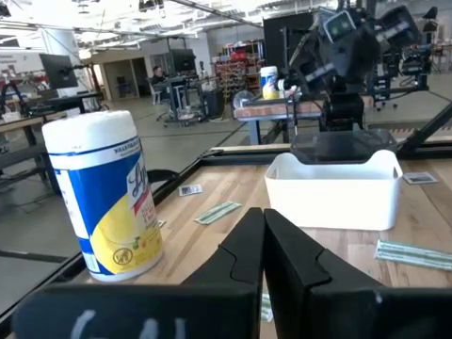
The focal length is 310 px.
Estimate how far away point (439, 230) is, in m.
0.410
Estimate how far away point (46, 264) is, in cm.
200.7
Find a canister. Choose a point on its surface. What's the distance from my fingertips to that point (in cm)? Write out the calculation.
Where the fingertips would meet: pixel (268, 225), depth ≈ 11.0 cm
Canister: pixel (107, 195), depth ≈ 35.7 cm
Ahead = object depth − fingertip depth = 35.7 − 11.0 = 24.7 cm
Right of the fingertips ≈ -16.5 cm
Down from the fingertips ≈ 0.8 cm
Distance = √(ahead² + right² + down²) = √(24.7² + (-16.5)² + 0.8²) = 29.7 cm
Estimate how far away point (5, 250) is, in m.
2.242
